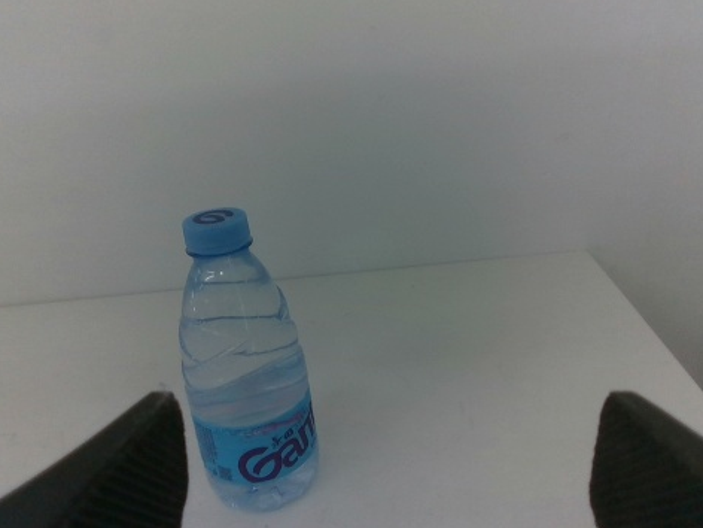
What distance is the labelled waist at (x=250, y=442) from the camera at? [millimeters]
345

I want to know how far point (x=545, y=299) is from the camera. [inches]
22.6

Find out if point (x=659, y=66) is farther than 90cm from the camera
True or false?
False.

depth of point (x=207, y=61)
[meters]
0.582

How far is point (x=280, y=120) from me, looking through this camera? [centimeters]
60.3

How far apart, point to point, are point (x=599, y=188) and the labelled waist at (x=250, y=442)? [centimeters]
43.4

